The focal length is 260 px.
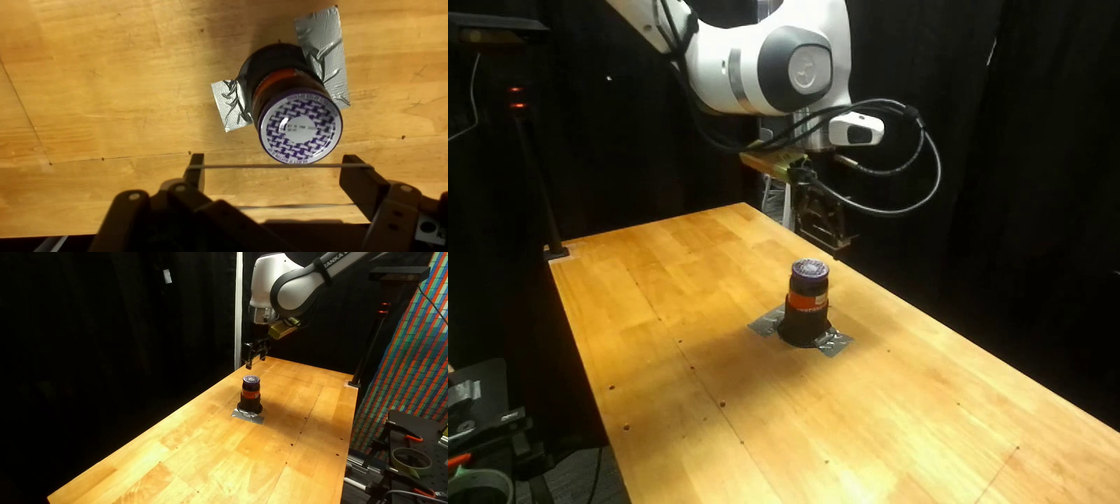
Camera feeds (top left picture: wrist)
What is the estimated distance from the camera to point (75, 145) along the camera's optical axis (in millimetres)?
378

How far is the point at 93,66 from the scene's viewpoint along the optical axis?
0.33 metres

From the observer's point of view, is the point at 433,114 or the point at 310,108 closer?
the point at 310,108

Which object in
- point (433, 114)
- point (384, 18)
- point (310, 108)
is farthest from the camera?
point (433, 114)

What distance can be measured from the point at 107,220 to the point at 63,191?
394 mm

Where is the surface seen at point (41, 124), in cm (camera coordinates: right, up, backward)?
(-26.2, 0.4, -36.8)

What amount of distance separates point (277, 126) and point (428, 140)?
0.27m

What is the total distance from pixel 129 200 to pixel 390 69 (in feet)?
1.06

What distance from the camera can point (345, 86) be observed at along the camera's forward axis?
12.42 inches

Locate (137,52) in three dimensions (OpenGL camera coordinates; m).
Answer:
(-0.107, 0.092, -0.317)

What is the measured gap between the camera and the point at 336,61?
0.30 m

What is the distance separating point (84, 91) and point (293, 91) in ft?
0.94

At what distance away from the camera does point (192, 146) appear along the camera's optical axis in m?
0.37

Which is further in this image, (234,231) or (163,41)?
(163,41)

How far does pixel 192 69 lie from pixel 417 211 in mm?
273

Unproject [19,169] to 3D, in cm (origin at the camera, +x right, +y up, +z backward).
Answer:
(-32.2, -6.6, -40.3)

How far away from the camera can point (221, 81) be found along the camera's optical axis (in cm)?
32.4

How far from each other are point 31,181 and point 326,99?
0.46 meters

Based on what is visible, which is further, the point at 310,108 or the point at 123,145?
the point at 123,145

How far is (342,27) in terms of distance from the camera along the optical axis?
0.29 m

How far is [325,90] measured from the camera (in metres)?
0.20

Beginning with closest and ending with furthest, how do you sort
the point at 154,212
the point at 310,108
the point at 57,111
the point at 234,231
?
the point at 234,231, the point at 154,212, the point at 310,108, the point at 57,111

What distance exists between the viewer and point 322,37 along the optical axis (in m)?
0.29
